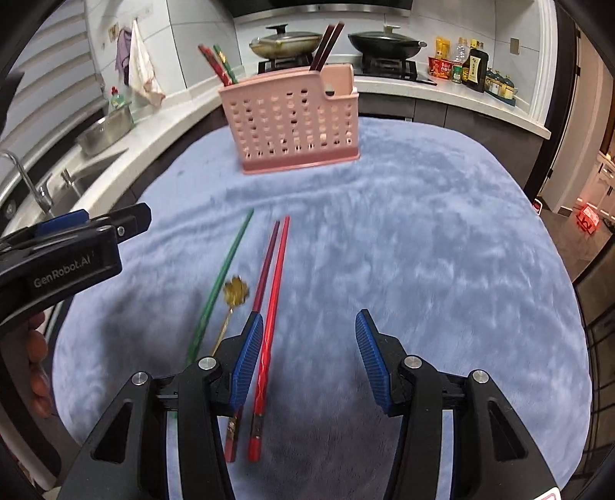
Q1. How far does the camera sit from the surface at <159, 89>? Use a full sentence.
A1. The z-distance from the camera to the surface at <159, 89> is 617 millimetres.

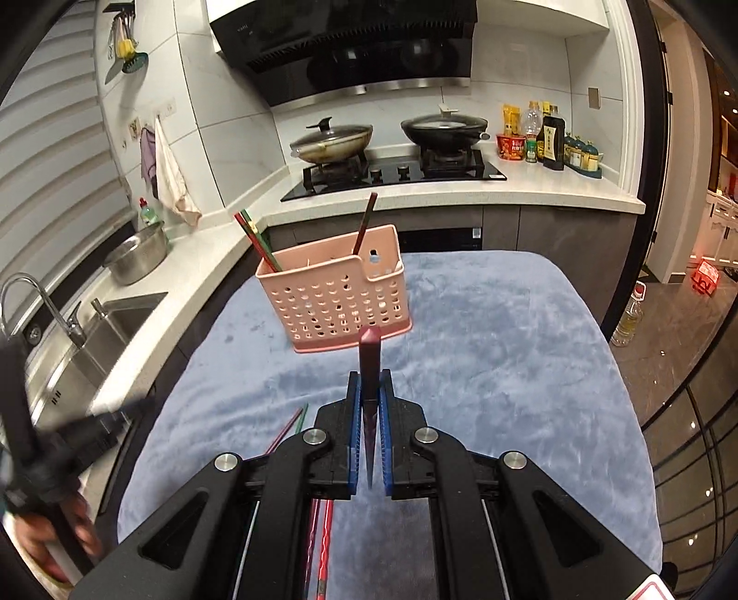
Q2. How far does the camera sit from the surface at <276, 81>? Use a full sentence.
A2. The z-distance from the camera to the surface at <276, 81> is 865 millimetres.

